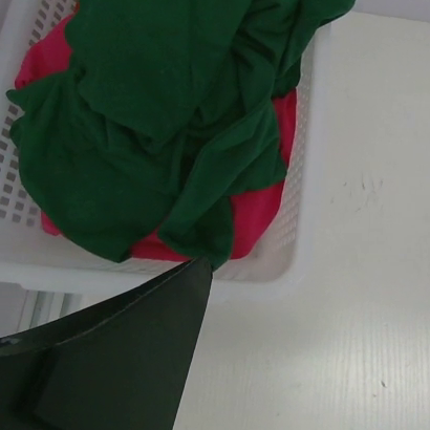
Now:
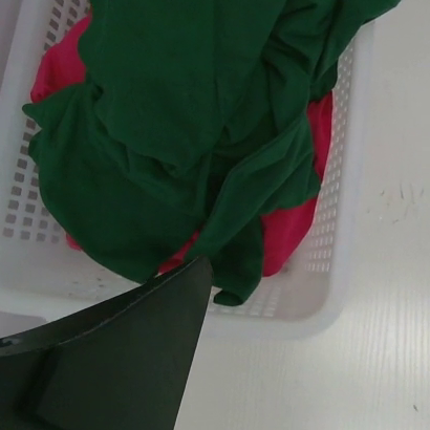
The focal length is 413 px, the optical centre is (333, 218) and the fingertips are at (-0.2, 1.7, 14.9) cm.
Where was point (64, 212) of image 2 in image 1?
[42, 189]
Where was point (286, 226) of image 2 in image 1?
[255, 207]
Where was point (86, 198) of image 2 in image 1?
[64, 179]
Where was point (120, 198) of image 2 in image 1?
[96, 180]
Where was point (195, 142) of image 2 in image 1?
[171, 117]
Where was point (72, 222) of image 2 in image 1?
[49, 201]
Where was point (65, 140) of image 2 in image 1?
[47, 120]
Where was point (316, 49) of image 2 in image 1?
[280, 45]
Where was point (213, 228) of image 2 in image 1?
[185, 204]
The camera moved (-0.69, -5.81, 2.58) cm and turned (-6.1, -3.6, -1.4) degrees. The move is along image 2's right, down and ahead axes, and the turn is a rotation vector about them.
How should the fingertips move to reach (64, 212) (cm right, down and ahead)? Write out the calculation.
Match in image 1: (42, 189)
Lens distortion: small
Without the rotation = (42, 189) rotated by (6.1, 3.6, 1.4) degrees = (77, 140)
Disparity in y = 140 − 212 = -72 px
Pixels from centre = 140 − 218 = -78 px
Depth = (focal length × move down − pixels from centre × move ahead) / disparity = (413 × (-5.81) − (-78) × 2.58) / (-72) = (-2399.53 − (-201.24)) / (-72) = -2198.29 / (-72) = 30.5 cm
Right of the camera ≈ -20.1 cm
Down from the camera ≈ -0.5 cm
Offset = (right, down, depth) − fingertips = (-20.1, -0.5, 30.5) − (-0.2, 1.7, 14.9) = (-19.9, -2.2, 15.6) cm
Between the fingers? no
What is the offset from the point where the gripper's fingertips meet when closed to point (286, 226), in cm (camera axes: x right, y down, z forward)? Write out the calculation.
Match in image 1: (255, 207)
Lens distortion: small
Without the rotation = (255, 207) rotated by (6.1, 3.6, 1.4) degrees = (282, 161)
Disparity in y = 161 − 226 = -65 px
Pixels from centre = 161 − 218 = -57 px
Depth = (focal length × move down − pixels from centre × move ahead) / disparity = (413 × (-5.81) − (-57) × 2.58) / (-65) = (-2399.53 − (-147.06)) / (-65) = -2252.47 / (-65) = 34.7 cm
Right of the camera = (x − centre x) × depth / focal length = (286 − 333) × 34.7 / 413 = -3.9 cm
Down from the camera = (y − centre y) × depth / focal length = (226 − 218) × 34.7 / 413 = 0.7 cm
Offset = (right, down, depth) − fingertips = (-3.9, 0.7, 34.7) − (-0.2, 1.7, 14.9) = (-3.7, -1.0, 19.8) cm
Between the fingers? no
